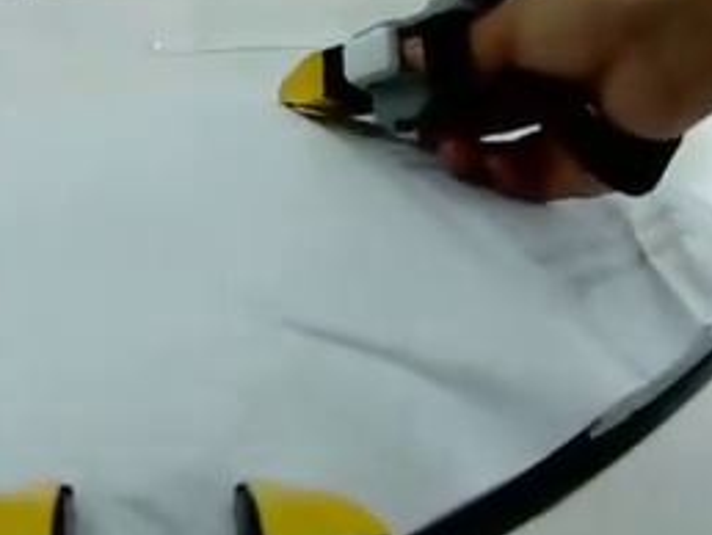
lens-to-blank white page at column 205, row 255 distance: 20.0 cm.
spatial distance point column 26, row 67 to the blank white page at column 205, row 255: 31.7 cm.
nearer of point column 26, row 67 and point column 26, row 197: Point column 26, row 197.
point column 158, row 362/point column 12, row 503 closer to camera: Point column 12, row 503.
